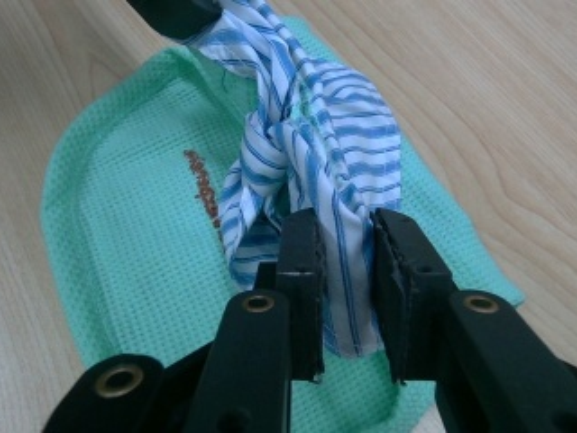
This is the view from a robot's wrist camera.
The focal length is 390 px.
[INFO] the spot at x=375, y=27 camera depth: 217 mm
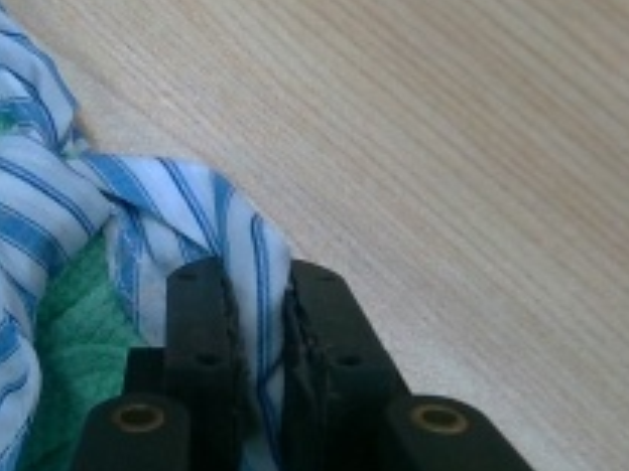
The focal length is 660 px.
[INFO] the spot at x=458, y=412 camera depth: 74 mm
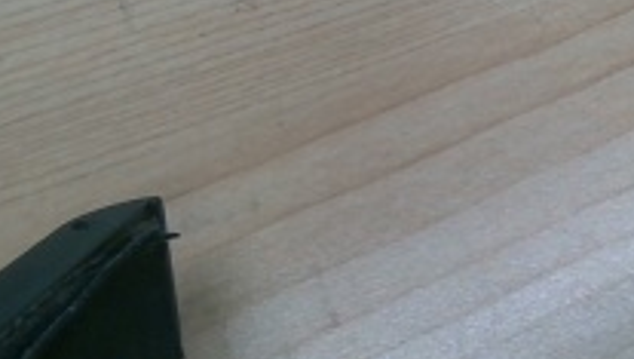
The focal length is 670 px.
[INFO] the spot at x=405, y=357 camera depth: 96 mm
